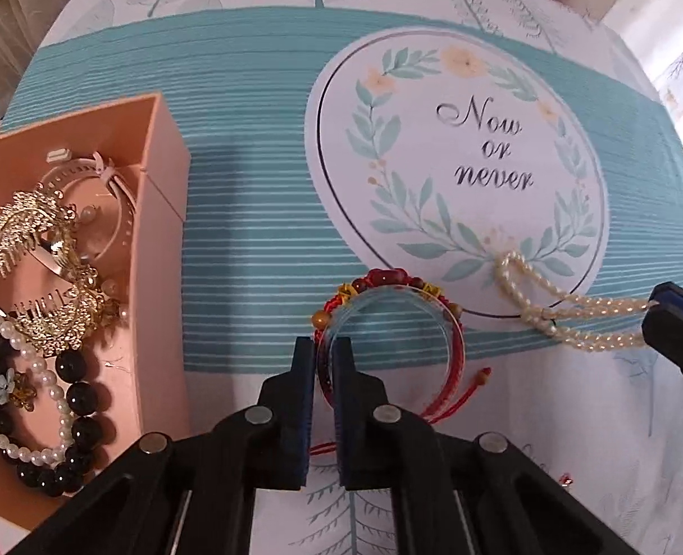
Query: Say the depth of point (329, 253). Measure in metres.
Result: 0.152 metres.
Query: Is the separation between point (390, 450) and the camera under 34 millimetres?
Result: Nope.
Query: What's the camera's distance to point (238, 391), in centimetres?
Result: 13.4 centimetres.
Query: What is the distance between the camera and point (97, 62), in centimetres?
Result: 15.9 centimetres.
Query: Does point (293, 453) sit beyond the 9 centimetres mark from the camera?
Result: Nope.
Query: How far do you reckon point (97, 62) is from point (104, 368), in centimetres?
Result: 20.2 centimetres.
